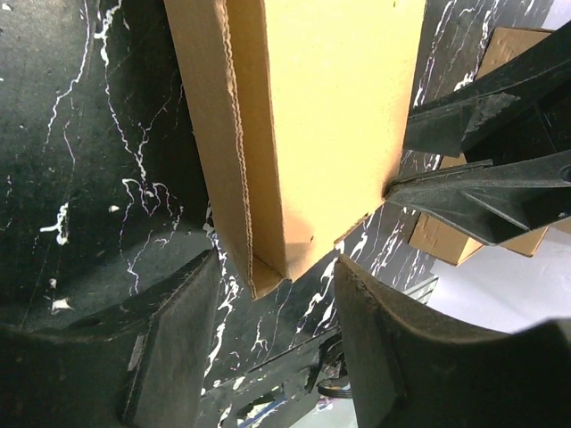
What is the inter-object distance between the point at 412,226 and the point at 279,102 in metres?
0.369

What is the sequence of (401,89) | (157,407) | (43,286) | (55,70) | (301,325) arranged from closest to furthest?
(157,407)
(55,70)
(43,286)
(401,89)
(301,325)

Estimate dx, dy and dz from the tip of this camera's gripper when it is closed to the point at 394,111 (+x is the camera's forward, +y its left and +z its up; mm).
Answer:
(11, -55, 67)

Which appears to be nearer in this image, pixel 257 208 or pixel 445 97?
pixel 257 208

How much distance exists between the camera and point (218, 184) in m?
0.140

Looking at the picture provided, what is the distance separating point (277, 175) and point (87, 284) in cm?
9.1

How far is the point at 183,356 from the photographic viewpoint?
9.2cm

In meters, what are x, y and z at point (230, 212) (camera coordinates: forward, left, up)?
(0.139, 0.019, 0.001)

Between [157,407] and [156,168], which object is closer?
[157,407]

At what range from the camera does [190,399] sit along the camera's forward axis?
101 mm

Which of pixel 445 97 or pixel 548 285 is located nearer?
pixel 445 97

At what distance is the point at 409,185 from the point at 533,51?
9.7cm

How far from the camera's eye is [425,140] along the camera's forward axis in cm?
21.4

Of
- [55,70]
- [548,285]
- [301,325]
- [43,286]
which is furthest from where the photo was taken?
[548,285]

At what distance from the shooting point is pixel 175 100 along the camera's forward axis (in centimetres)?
13.6

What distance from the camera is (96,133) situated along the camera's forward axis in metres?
0.120

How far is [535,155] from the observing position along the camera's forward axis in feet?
0.632

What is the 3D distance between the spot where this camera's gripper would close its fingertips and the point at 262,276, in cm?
0.9

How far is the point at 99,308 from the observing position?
0.149 m

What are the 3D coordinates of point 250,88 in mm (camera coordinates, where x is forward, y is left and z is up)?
(103, 8, 38)

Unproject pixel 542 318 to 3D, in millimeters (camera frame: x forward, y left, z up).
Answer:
(564, -431, -167)

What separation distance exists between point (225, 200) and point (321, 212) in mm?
41

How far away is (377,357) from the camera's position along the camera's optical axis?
0.258ft

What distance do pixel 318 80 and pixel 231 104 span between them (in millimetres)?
31

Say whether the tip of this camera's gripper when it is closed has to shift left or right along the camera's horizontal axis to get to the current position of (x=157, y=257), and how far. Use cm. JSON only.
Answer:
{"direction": "left", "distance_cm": 5.4}

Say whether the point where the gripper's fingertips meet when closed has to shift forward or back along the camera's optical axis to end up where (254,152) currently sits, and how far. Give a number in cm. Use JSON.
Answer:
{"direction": "back", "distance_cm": 3.3}

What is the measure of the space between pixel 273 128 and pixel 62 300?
4.17 inches
